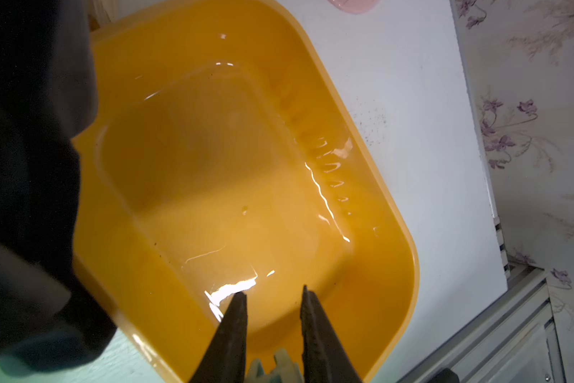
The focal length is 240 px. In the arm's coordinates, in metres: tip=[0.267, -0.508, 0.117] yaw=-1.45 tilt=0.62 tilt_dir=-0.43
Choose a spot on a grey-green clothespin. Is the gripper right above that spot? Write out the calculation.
Grey-green clothespin: at (284, 367)
Where the gripper would land: (232, 240)
Gap right in the image ≈ -0.005 m, after correcting for the viewing angle (in raw pixels, the point is right of the landing spot)
Gap up in the image ≈ -0.010 m
Image right, in the arm's axes = (cos(yaw), sin(yaw)) = (cos(-1.45), sin(-1.45)) = (0.121, -0.993)
Image up, in the arm's axes = (-sin(yaw), cos(yaw)) = (0.993, 0.121)
Move = gap right * image right + gap up * image up = -0.005 * (0.121, -0.993) + (-0.010) * (0.993, 0.121) = (-0.011, 0.004) m
New position = tip + move = (0.267, -0.508) + (-0.011, 0.004) = (0.256, -0.504) m
Distance to move = sqrt((-0.011)^2 + 0.004^2) = 0.012 m
Lined up (within 0.02 m)? 0.012 < 0.02, so yes
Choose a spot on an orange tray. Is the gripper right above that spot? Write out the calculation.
Orange tray: at (376, 190)
Where the gripper would land: (232, 240)
Gap right in the image ≈ 0.091 m
Gap up in the image ≈ 0.036 m
Image right, in the arm's axes = (cos(yaw), sin(yaw)) = (cos(-1.45), sin(-1.45)) = (0.121, -0.993)
Image up, in the arm's axes = (-sin(yaw), cos(yaw)) = (0.993, 0.121)
Move = gap right * image right + gap up * image up = 0.091 * (0.121, -0.993) + 0.036 * (0.993, 0.121) = (0.047, -0.086) m
New position = tip + move = (0.267, -0.508) + (0.047, -0.086) = (0.314, -0.594) m
Distance to move = sqrt(0.047^2 + (-0.086)^2) = 0.098 m
Lined up (within 0.02 m)? 0.098 >= 0.02, so no
